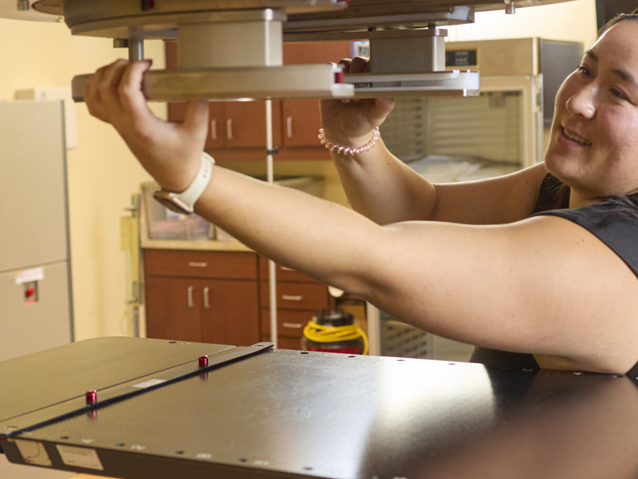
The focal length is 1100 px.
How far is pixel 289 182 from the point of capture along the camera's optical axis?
19.0 ft

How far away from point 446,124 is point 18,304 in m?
2.05

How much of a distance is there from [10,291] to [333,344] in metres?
1.30

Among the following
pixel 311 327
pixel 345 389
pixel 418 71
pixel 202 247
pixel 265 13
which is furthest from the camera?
pixel 202 247

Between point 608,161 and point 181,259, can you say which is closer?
point 608,161

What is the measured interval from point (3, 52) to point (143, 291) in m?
1.42

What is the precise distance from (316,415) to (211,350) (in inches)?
13.9

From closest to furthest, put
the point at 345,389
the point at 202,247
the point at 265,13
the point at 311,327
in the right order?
the point at 265,13, the point at 345,389, the point at 311,327, the point at 202,247

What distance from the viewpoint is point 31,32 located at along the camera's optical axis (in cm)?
532

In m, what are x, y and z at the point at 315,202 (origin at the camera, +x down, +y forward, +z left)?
(-0.03, 1.00, 0.00)

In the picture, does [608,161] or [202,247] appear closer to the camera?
[608,161]

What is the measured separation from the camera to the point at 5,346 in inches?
162

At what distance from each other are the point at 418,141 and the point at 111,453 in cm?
427

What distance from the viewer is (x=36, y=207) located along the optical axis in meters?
4.23

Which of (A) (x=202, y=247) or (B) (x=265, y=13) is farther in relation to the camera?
(A) (x=202, y=247)

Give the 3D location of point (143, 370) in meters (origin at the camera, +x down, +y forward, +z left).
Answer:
(0.15, 1.24, 0.20)

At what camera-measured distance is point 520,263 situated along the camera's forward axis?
1.06 meters

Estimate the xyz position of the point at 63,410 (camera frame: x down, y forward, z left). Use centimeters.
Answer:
(16, 102, 24)

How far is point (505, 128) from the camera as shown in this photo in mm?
4799

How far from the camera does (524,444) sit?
0.90m

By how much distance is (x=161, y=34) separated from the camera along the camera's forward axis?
0.95 metres

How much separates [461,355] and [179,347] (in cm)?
381

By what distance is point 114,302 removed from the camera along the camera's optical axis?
612cm
